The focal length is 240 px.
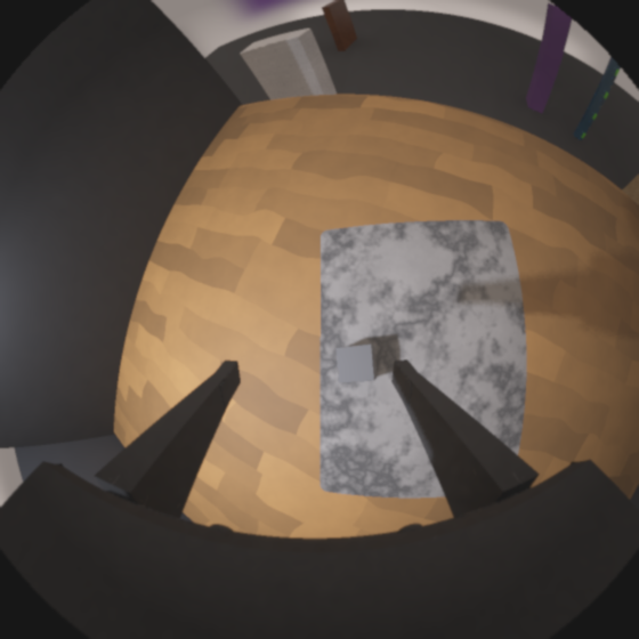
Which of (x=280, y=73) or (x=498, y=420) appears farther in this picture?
(x=280, y=73)

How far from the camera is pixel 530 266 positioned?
24.8cm

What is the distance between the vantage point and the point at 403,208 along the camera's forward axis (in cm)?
31.5

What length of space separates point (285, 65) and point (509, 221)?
4.407 feet

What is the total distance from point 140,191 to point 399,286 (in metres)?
0.565

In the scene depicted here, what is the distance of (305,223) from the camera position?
36.0 centimetres

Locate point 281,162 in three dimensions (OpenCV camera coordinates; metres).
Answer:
(-0.073, -0.299, 0.396)

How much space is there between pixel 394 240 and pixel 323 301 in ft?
0.429

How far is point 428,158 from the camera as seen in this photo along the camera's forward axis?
12.23 inches

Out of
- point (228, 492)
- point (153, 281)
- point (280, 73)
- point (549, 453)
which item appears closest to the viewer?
point (549, 453)

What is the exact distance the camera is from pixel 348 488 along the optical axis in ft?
0.942

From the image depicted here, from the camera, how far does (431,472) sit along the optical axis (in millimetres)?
257

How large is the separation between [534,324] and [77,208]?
0.792 meters

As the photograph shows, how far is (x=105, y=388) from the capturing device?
447mm

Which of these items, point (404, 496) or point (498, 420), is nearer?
point (498, 420)

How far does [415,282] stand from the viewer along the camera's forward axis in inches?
11.75

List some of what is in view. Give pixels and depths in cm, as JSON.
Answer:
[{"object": "block", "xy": [356, 363], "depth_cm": 26.9}]

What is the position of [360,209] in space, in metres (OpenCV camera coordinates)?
(0.060, -0.164, 0.335)
